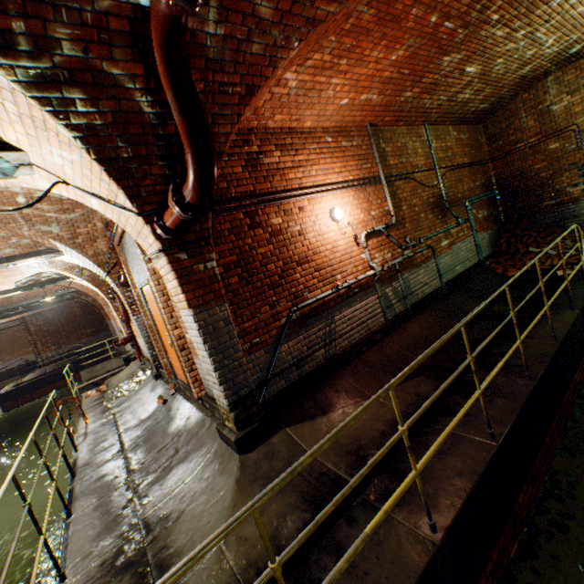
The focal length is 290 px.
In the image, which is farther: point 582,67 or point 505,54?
point 582,67

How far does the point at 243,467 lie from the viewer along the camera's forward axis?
3.39 m

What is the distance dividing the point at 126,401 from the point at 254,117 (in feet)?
25.7

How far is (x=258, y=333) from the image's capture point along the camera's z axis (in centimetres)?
412

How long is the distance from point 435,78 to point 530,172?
5351 mm

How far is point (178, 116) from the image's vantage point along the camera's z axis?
206 cm

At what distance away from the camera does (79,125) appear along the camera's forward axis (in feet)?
8.00

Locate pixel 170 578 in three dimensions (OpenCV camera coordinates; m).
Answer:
(-0.53, 1.25, 1.28)

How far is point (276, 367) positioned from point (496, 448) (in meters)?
2.68

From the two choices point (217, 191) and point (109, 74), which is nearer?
point (109, 74)

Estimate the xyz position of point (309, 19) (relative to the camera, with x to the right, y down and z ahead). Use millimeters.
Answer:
(177, -2711, 2906)

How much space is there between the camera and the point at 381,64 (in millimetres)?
4297

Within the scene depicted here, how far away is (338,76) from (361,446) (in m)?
4.92

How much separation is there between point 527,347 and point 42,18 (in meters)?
6.47

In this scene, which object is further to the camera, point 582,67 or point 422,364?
point 582,67

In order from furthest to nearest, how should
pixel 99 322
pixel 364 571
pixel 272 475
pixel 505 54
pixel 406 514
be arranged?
pixel 99 322
pixel 505 54
pixel 272 475
pixel 406 514
pixel 364 571

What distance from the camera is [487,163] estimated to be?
909 centimetres

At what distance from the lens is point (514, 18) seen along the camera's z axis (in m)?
4.36

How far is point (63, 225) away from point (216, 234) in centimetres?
440

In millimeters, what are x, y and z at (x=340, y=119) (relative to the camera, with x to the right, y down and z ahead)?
(871, -3084, 5207)

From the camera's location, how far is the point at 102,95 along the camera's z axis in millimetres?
2414

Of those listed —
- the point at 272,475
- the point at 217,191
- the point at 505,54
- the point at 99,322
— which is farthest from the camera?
the point at 99,322

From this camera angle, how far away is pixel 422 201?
682 cm
